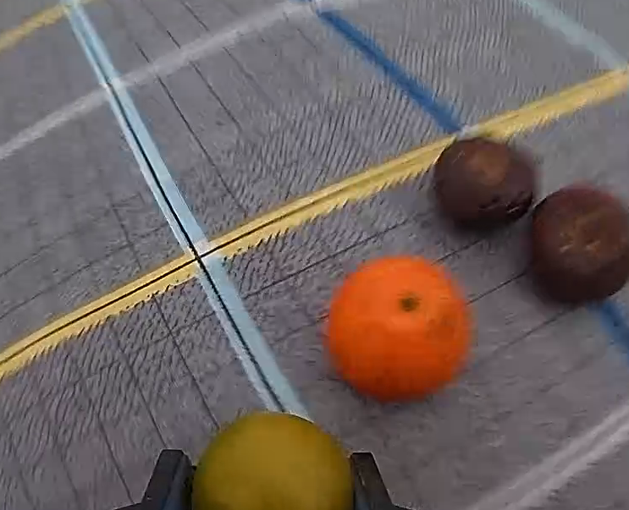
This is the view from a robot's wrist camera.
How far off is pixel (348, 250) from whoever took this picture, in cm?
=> Around 16.2 cm.
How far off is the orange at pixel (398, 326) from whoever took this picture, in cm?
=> Around 11.9 cm.
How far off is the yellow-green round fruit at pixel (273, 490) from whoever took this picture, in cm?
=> Around 9.5 cm.
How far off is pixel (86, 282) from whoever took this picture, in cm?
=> Around 16.4 cm.
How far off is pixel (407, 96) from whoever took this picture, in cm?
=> Around 19.4 cm.
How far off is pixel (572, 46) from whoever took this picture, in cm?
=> Around 21.0 cm.
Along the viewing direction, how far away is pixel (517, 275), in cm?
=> 15.4 cm.
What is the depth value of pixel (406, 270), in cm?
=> The camera is 13.0 cm from pixel (406, 270).
